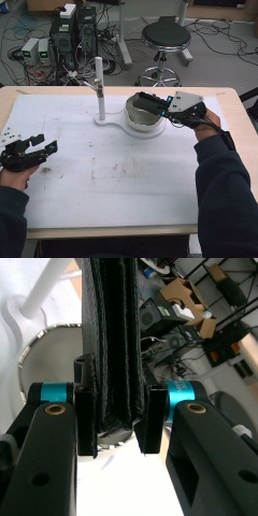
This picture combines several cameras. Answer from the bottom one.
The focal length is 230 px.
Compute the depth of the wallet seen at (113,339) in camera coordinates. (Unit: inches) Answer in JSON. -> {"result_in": 3.1}
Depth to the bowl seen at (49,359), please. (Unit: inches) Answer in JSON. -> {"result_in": 8.9}
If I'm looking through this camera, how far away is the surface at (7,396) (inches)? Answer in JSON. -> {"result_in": 8.9}
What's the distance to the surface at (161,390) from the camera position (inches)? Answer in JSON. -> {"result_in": 3.4}
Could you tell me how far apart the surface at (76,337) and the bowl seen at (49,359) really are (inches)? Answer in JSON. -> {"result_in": 1.5}
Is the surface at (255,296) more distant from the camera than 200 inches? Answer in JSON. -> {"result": false}
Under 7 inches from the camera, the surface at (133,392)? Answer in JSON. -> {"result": true}
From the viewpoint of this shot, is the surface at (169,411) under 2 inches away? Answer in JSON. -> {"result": false}
